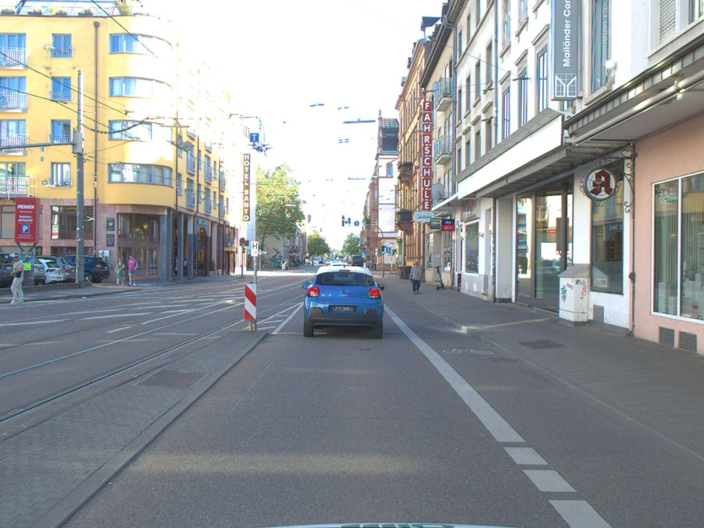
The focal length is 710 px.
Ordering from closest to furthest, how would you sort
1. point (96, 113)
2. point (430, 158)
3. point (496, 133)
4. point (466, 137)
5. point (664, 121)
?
point (664, 121) → point (496, 133) → point (466, 137) → point (430, 158) → point (96, 113)

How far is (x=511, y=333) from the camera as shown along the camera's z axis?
50.1 feet

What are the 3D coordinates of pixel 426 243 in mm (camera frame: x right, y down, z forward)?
(5207, -1348, 49931)

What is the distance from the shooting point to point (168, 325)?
1764cm

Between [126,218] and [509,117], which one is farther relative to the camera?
[126,218]

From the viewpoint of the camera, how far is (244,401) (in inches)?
306

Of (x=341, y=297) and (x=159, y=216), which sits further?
(x=159, y=216)

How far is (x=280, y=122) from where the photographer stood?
37202 millimetres

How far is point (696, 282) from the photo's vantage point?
11779 millimetres

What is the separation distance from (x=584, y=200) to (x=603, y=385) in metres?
8.41

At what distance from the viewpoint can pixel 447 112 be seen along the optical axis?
39.3m

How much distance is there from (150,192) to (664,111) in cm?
4123

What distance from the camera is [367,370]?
10136 mm

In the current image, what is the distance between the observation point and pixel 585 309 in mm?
15975

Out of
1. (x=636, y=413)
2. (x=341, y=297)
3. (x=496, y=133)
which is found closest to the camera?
(x=636, y=413)

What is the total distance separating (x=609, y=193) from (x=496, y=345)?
137 inches

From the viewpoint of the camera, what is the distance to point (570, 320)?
1642 cm

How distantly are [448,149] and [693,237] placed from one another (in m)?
25.5

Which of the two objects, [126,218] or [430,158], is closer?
[430,158]

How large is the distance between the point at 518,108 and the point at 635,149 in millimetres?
9821

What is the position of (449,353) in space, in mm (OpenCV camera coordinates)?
(1667, 1470, 12169)

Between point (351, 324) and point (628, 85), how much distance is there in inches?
270

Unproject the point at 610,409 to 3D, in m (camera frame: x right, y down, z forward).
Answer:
(2.80, 1.51, 7.67)
